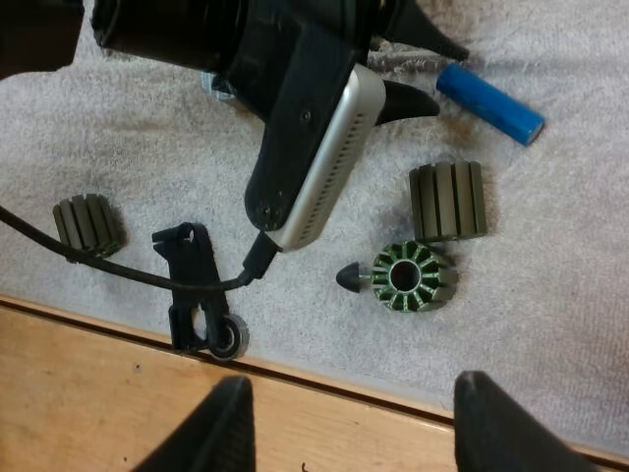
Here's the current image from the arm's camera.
The point at column 469, row 304 to the point at column 17, row 156, how far, in inches? Write numbers in words.
sixteen inches
Determine whether the point at column 376, row 240 is positioned at a distance of less than 6 inches from the camera. (yes/no)
no
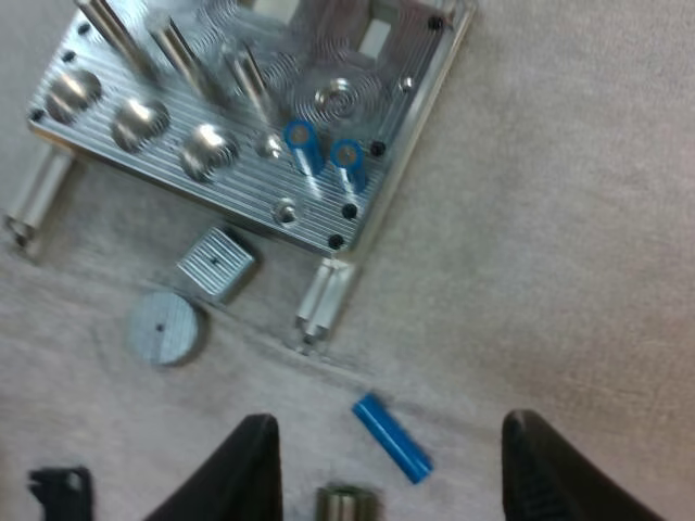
The point at column 429, row 183 to the point at column 270, row 142, how far, in inches? Write numbers in words.
five inches
Determine whether the point at column 671, row 70 is positioned at a distance of less than 50 inches from the camera. (yes/no)
yes
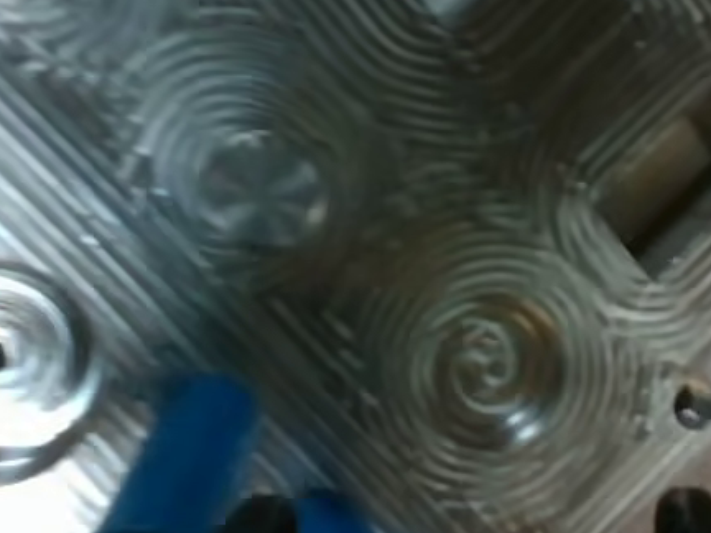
The point at column 232, row 35 to the point at column 603, row 451, how far, in inches? Write numbers in words.
four inches
Determine whether the point at column 652, row 468 is positioned at a distance of less than 4 inches from the camera. (yes/no)
no
